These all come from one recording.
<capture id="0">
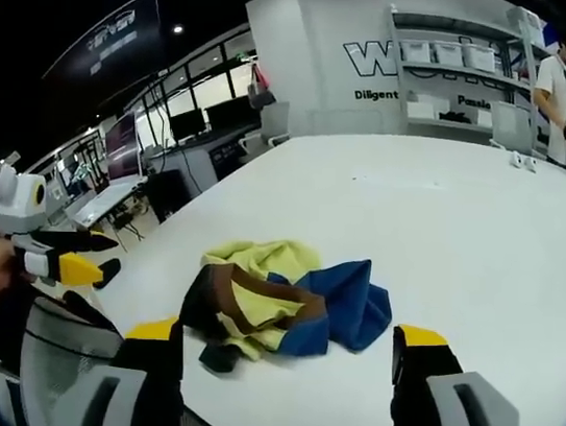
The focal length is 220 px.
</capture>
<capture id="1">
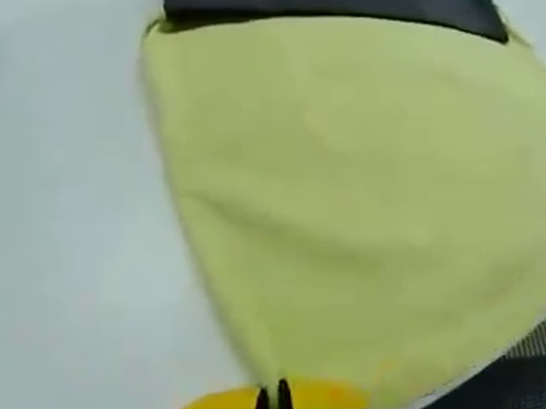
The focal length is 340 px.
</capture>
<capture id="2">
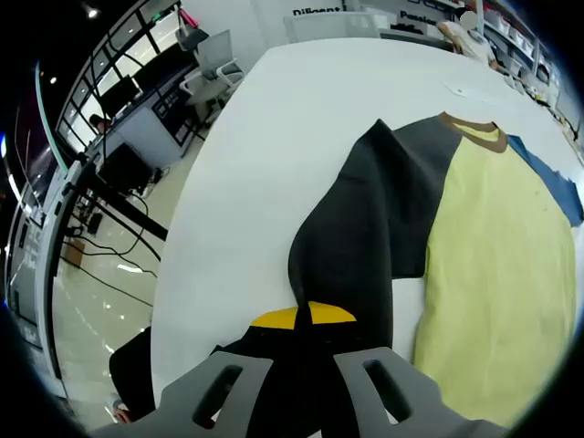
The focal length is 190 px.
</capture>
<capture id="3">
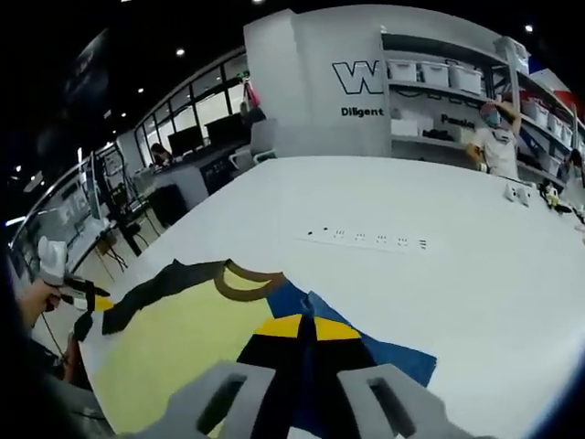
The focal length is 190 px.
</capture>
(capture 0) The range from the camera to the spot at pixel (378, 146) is 80.6cm.
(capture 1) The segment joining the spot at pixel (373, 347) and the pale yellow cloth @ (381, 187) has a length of 7.0cm.
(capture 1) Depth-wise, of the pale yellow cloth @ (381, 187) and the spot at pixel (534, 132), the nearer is the pale yellow cloth @ (381, 187).
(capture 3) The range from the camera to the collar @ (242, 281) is 30.4cm.
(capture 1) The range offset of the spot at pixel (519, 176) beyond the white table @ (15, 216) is 2.9cm.
